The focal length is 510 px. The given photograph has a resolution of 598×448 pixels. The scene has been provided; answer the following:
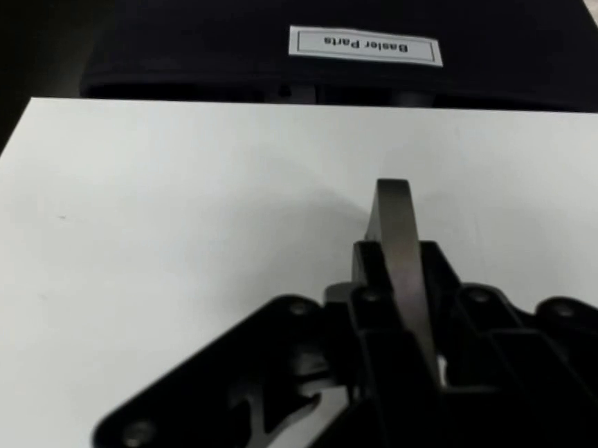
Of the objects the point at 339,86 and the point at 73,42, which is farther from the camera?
the point at 73,42

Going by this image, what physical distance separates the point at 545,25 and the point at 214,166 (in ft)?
0.821

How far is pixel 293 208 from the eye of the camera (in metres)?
0.212

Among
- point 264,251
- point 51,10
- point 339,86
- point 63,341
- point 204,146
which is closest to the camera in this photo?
point 63,341

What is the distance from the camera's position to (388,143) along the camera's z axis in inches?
9.41

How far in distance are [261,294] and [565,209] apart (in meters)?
0.133

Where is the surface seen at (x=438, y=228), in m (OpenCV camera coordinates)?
(0.057, 0.002, 0.207)

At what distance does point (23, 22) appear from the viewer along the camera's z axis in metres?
0.633

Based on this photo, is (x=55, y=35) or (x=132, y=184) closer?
(x=132, y=184)

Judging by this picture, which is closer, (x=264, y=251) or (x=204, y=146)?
(x=264, y=251)

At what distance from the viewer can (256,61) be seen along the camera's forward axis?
0.290 meters

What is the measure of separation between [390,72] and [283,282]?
0.160 meters

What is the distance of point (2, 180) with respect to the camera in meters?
0.219

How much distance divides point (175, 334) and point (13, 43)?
63.6cm

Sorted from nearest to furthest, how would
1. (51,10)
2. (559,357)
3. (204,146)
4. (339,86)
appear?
(559,357)
(204,146)
(339,86)
(51,10)

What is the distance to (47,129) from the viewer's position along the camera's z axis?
242 mm

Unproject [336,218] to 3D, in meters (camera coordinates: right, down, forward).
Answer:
(0.016, -0.002, 0.209)

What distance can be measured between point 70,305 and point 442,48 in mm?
251

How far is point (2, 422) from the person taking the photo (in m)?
0.154

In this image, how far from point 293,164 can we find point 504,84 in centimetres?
14.8

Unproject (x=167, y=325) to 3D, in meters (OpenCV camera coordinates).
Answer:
(-0.046, 0.035, 0.177)

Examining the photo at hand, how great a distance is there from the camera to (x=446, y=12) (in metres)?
0.333

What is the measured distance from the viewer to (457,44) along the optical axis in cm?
31.2
